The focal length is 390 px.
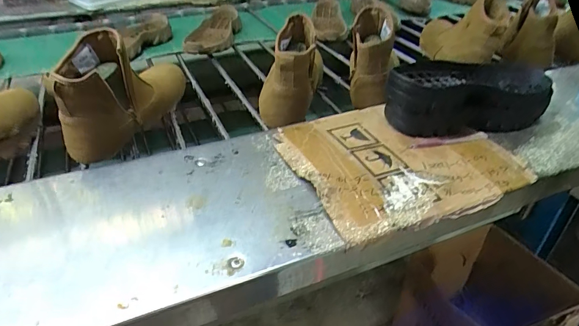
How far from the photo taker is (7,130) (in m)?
0.554

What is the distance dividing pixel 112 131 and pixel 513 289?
104.0 cm

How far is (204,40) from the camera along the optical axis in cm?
93.3

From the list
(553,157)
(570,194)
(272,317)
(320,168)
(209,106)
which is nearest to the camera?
(320,168)

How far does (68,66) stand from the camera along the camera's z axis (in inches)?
21.46

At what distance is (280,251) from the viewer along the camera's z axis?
39.9cm

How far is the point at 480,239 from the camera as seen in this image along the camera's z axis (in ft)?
3.122

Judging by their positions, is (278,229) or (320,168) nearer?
(278,229)

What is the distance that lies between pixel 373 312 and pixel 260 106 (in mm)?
762

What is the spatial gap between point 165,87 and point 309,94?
0.979 ft

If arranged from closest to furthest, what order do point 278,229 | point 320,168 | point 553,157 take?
1. point 278,229
2. point 320,168
3. point 553,157

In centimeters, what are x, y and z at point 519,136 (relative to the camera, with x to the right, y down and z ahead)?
(33.9, -3.9, 57.8)

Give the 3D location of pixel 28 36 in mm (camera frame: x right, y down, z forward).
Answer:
(-679, -328, 1020)

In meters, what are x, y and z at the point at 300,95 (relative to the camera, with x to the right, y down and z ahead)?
(0.016, -0.103, 0.602)

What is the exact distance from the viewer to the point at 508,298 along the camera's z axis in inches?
41.41

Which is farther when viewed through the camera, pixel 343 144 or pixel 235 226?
pixel 343 144

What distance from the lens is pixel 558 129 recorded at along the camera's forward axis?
0.595m

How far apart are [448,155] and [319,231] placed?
22.5 centimetres

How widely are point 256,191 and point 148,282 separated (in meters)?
0.159

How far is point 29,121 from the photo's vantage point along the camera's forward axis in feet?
1.950

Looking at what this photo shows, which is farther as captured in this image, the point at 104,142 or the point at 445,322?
the point at 445,322

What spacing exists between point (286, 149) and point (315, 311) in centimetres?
78.4

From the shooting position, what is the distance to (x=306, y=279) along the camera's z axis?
1.353 ft
